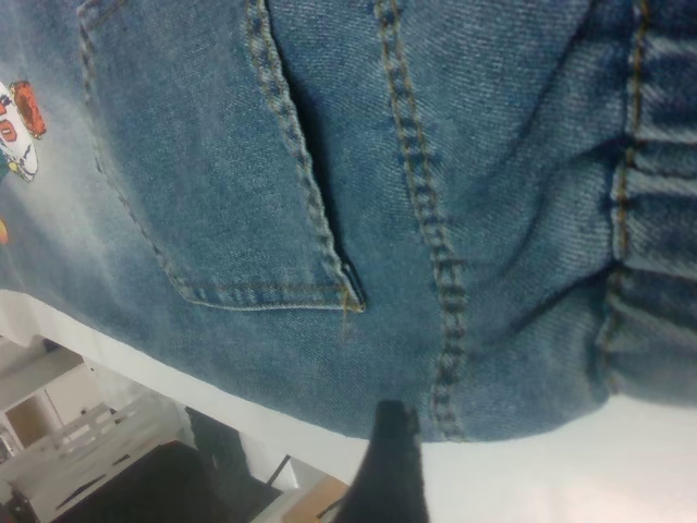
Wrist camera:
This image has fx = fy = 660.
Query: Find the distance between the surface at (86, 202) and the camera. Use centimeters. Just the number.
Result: 31.7
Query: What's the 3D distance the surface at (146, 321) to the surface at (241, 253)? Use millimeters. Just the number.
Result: 109
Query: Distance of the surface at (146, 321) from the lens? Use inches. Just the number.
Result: 12.9
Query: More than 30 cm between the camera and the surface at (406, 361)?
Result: No.
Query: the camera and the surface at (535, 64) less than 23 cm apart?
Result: Yes.
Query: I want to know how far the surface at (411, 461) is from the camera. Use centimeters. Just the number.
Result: 10.1
